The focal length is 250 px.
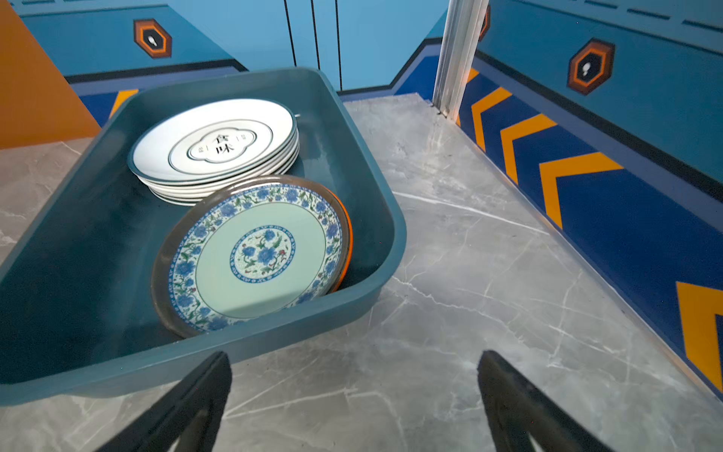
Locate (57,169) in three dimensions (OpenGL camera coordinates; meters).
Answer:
(-0.403, 0.063, -0.346)

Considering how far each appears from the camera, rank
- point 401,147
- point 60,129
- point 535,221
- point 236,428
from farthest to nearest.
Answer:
point 60,129, point 401,147, point 535,221, point 236,428

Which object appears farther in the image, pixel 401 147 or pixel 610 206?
pixel 401 147

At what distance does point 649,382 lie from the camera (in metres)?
0.169

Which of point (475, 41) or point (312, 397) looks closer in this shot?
point (312, 397)

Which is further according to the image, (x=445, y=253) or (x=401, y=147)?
(x=401, y=147)

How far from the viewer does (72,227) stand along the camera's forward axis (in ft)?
0.640

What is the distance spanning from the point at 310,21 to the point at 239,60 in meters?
0.122

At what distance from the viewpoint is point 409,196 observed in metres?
0.292

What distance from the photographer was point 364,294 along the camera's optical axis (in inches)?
5.33

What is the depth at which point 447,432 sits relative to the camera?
0.155m

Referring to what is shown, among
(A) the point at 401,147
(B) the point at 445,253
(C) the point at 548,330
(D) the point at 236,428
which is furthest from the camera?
(A) the point at 401,147

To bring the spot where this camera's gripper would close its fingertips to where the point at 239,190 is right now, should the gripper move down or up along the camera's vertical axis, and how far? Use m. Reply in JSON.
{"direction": "up", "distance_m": 0.076}

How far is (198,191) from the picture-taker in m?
0.251

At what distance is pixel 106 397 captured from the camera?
167mm

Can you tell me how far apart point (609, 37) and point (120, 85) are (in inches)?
23.78

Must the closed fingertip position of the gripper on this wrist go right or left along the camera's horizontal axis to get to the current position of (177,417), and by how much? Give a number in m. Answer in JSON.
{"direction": "left", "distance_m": 0.046}

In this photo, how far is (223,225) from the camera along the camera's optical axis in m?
0.235

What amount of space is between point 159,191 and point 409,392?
11.10 inches

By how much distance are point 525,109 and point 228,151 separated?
383 mm

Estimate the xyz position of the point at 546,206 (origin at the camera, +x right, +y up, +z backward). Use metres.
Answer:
(0.251, 0.014, -0.329)

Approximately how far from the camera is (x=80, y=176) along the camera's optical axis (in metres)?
0.214

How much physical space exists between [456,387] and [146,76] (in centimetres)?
52.8

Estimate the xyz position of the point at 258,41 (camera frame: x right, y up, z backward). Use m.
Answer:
(-0.141, 0.249, -0.382)

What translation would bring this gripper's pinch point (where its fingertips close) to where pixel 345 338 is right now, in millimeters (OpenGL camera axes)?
(-5, -35, -98)

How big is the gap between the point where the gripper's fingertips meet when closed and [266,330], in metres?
0.052

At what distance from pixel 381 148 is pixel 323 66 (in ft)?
0.599
